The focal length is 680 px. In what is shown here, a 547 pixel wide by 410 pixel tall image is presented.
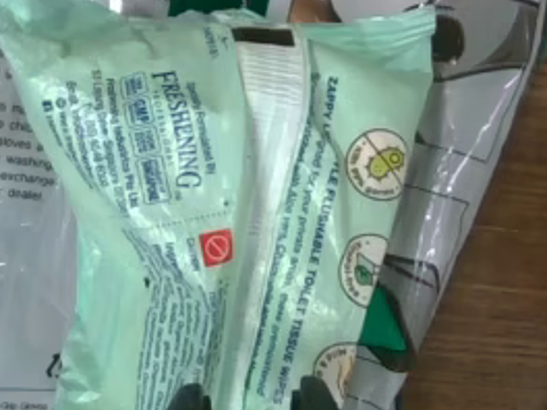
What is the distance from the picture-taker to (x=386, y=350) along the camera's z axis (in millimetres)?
145

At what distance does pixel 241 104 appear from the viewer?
114 millimetres

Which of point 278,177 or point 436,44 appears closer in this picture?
point 278,177

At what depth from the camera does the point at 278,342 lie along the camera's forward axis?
0.12 metres

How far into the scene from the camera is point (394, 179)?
4.90 inches

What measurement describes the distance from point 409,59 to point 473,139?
2.5cm

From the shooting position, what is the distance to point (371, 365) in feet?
0.47

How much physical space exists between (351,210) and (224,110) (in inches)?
1.15

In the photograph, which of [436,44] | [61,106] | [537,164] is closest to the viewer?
[61,106]

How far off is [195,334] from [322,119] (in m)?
0.04

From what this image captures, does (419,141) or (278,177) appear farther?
(419,141)

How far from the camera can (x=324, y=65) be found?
0.12 metres

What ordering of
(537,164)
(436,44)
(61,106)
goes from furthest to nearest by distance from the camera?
(537,164) → (436,44) → (61,106)

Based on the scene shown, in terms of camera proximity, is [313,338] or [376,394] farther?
[376,394]

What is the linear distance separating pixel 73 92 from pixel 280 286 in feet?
0.16

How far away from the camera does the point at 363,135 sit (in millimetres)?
122

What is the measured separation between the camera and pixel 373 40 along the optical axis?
0.13 meters

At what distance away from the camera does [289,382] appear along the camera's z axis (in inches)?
4.85

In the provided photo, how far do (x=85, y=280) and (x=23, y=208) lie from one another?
0.084 ft

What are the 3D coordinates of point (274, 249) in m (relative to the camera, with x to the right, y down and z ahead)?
(0.000, 0.008, 0.120)

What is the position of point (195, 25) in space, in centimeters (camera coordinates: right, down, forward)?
(-1.4, -3.2, 11.8)

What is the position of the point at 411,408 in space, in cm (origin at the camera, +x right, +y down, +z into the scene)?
(3.5, 5.1, 17.3)

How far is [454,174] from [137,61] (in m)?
0.07
